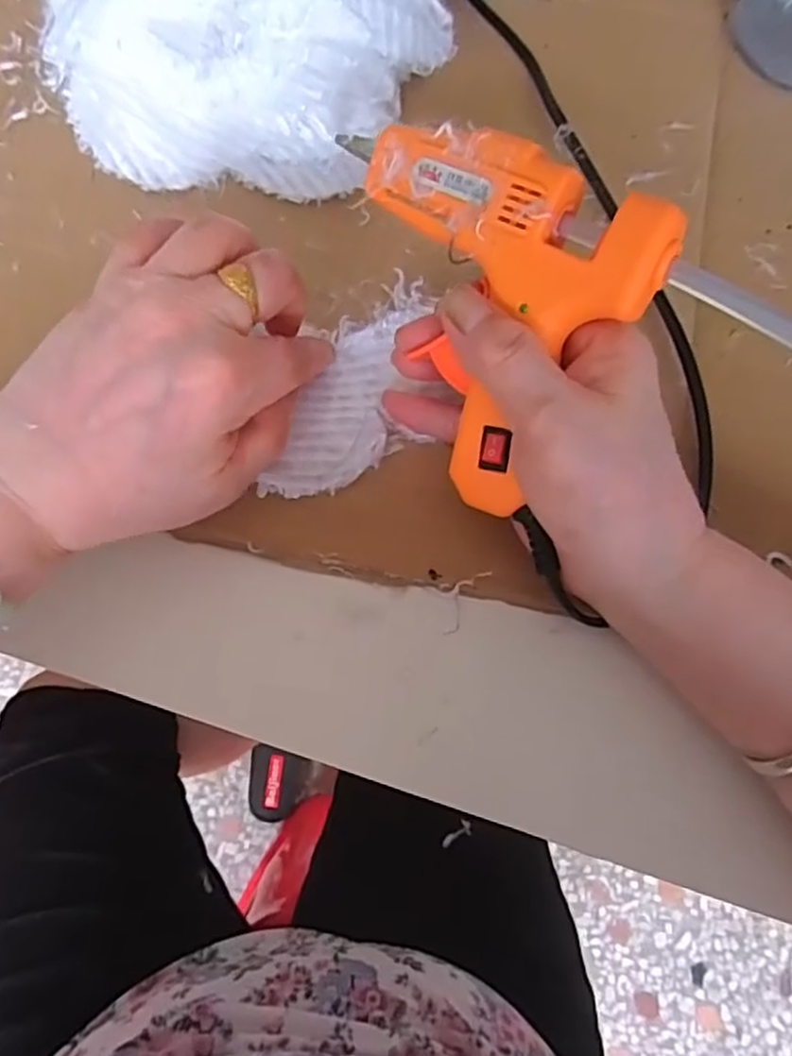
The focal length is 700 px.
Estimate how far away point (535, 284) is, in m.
0.240
